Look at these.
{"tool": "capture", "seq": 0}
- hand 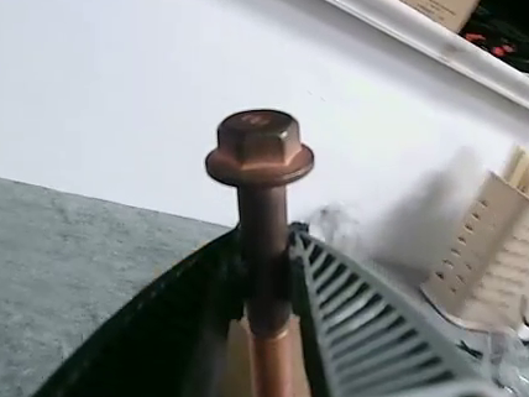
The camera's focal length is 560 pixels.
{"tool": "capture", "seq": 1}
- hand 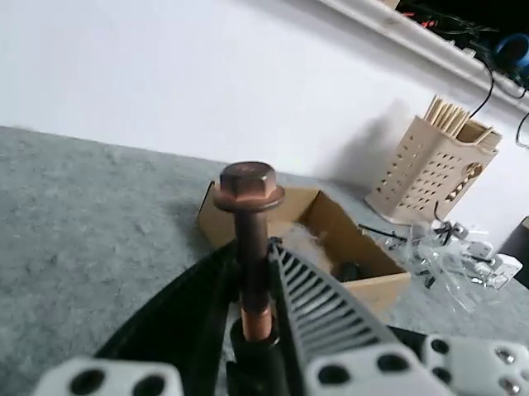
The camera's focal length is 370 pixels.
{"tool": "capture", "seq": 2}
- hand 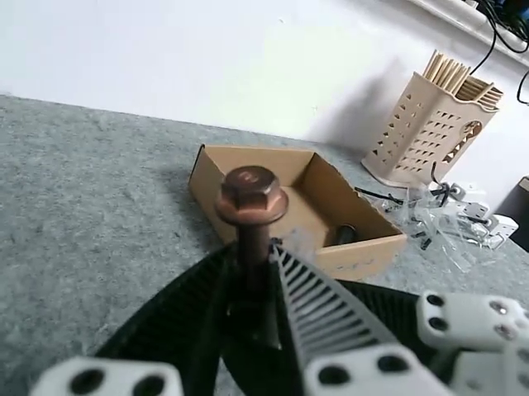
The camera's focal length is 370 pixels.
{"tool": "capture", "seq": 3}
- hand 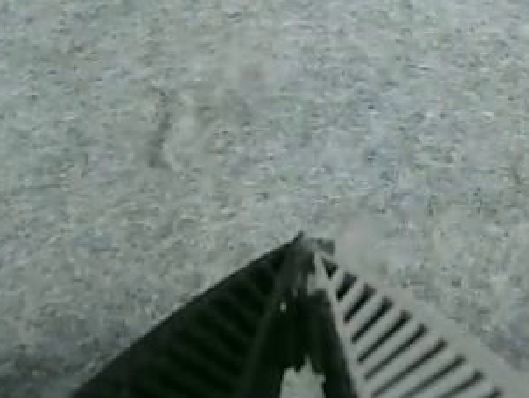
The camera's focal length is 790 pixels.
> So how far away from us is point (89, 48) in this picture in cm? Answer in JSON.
{"value_cm": 34.6}
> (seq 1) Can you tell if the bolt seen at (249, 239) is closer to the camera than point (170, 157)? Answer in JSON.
{"value": true}
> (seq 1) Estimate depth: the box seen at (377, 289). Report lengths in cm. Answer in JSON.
{"value_cm": 33.6}
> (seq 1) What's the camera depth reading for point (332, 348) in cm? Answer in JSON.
{"value_cm": 8.3}
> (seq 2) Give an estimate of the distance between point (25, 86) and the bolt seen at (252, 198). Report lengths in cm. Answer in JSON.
{"value_cm": 40.0}
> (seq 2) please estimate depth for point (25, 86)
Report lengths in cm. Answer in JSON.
{"value_cm": 39.4}
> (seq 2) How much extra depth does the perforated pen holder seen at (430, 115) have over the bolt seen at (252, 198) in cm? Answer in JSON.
{"value_cm": 41.2}
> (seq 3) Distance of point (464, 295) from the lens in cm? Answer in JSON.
{"value_cm": 24.8}
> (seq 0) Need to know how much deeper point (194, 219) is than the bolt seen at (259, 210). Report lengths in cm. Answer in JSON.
{"value_cm": 44.5}
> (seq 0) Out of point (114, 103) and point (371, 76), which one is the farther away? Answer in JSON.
{"value": "point (371, 76)"}
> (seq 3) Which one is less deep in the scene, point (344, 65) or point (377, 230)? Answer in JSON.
{"value": "point (377, 230)"}
